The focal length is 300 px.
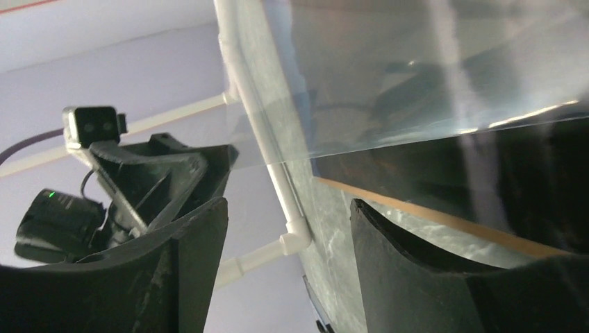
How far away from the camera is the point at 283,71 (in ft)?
1.00

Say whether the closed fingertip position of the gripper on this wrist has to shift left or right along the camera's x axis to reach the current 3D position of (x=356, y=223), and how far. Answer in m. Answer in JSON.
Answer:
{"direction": "right", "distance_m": 0.030}

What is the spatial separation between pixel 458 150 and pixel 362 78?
2.68 inches

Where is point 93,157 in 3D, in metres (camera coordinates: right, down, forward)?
(-0.189, -0.007, 0.273)

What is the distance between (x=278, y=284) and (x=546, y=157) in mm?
843

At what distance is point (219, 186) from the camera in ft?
0.94

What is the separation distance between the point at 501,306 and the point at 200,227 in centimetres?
8.9

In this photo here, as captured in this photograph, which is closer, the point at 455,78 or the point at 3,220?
the point at 455,78

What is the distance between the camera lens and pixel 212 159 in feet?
0.93

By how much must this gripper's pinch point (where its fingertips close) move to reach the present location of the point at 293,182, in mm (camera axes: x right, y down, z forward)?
(-5, 11, 351)

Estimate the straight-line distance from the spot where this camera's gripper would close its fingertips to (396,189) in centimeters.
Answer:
5.9

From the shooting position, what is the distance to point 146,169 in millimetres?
264

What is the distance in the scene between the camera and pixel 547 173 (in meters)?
0.08

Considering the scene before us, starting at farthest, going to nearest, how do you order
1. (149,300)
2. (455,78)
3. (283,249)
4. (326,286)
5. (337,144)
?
(326,286)
(283,249)
(337,144)
(455,78)
(149,300)

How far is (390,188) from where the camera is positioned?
0.17m

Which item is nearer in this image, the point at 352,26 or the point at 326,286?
the point at 352,26

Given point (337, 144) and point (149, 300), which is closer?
point (149, 300)

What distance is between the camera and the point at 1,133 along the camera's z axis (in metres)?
0.65

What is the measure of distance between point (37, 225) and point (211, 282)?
27.4 cm

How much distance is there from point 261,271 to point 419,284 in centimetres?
81.8

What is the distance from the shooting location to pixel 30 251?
0.953ft

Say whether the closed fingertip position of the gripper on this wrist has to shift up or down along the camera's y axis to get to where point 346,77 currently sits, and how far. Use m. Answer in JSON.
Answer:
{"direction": "up", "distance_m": 0.070}

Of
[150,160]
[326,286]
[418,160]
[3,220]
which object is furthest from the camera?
[3,220]

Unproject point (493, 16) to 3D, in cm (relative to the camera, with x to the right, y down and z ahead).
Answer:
(5.2, -4.0, 8.0)

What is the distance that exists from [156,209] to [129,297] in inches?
8.50

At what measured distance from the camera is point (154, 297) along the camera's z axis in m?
0.07

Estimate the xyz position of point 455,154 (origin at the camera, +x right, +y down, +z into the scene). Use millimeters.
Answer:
(57, -4, 110)
